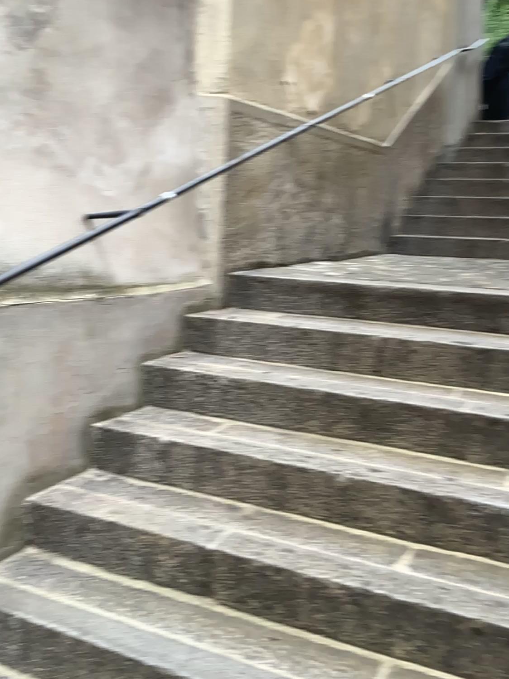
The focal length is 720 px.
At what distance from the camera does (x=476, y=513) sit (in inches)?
78.0

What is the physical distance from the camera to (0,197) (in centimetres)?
221

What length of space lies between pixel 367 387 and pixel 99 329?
0.97 m

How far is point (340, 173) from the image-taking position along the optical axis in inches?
180

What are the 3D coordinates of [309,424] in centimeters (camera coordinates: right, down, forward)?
(18, 28, 243)

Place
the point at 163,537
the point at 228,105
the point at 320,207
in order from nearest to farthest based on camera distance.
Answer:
the point at 163,537 → the point at 228,105 → the point at 320,207

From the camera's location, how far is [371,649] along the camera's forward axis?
1788 mm

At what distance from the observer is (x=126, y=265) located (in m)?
2.75

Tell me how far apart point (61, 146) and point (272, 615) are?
1654 mm

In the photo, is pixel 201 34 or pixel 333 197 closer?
pixel 201 34

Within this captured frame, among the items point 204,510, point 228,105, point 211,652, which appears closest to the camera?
point 211,652

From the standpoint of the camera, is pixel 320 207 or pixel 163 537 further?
pixel 320 207

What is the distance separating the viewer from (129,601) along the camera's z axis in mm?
1969

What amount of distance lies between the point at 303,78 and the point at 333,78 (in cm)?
53

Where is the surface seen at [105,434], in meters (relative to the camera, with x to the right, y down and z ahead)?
(-0.51, 0.33, 2.46)

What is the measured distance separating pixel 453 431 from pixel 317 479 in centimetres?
47

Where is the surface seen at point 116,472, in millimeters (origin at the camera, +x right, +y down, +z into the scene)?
(-464, 446, 2429)

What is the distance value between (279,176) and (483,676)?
105 inches

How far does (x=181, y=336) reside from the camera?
2957 mm

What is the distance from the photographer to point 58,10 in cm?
244

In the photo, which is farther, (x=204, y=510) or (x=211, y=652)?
(x=204, y=510)

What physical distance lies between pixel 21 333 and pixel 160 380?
619 millimetres

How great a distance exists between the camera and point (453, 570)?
189 cm
